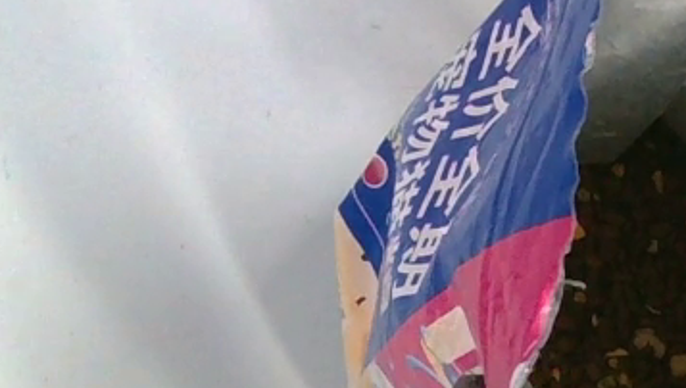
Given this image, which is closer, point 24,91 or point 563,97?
point 563,97

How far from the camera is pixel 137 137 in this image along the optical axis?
0.496m

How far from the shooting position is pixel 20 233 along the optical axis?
49.7 cm

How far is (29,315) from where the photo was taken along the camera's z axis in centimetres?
48.2

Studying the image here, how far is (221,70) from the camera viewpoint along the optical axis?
49.5 centimetres

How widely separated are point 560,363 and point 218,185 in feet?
0.732

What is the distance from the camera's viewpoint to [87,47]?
0.520m

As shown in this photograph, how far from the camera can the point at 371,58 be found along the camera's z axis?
0.475 metres

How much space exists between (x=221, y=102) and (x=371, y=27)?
0.093 m

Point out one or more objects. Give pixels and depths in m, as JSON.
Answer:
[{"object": "bag", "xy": [658, 321], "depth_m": 0.331}]

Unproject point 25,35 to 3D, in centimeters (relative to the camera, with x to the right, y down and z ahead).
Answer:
(-17.7, -8.8, 53.2)

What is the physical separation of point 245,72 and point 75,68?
0.325 feet

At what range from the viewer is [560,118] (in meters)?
0.121

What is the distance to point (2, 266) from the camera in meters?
0.494

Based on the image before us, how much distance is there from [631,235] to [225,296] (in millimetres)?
222

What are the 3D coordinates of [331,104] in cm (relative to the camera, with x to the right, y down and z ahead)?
(-0.4, -4.8, 47.3)

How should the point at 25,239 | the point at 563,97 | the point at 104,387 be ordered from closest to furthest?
1. the point at 563,97
2. the point at 104,387
3. the point at 25,239

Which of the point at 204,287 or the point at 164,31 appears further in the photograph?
the point at 164,31
